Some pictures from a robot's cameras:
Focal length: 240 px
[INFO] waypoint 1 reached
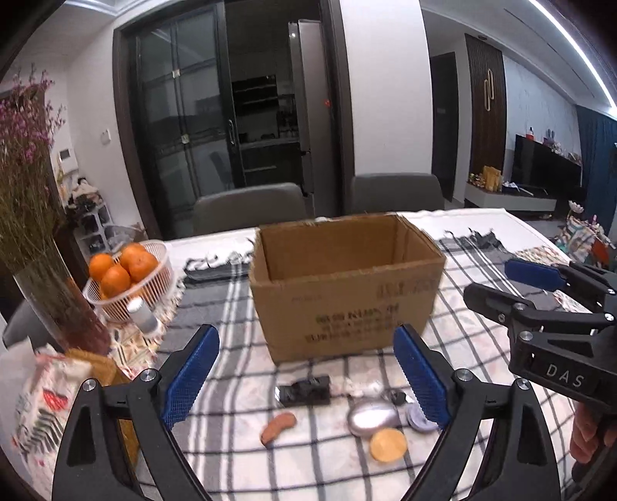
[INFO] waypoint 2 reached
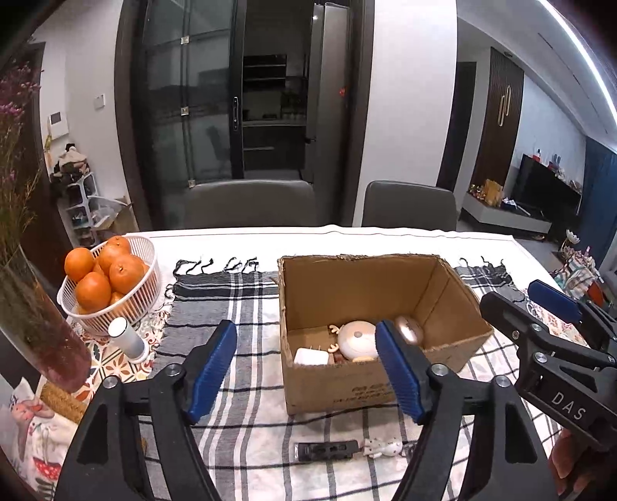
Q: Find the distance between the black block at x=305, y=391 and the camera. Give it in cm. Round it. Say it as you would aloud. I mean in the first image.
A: twenty-six centimetres
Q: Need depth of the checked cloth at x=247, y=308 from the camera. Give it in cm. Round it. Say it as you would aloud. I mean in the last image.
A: forty centimetres
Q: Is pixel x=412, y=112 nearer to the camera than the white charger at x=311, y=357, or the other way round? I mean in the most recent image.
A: the white charger at x=311, y=357
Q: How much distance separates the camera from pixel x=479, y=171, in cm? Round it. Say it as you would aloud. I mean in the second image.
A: two hundred nine centimetres
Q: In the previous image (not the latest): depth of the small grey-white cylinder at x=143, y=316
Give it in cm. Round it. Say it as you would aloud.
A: thirty-five centimetres
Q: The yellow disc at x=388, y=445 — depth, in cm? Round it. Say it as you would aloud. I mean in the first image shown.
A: eighteen centimetres
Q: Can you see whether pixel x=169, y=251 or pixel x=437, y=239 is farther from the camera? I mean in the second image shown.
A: pixel x=437, y=239
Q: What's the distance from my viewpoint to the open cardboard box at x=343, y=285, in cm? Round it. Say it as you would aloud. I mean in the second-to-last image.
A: twenty-four centimetres
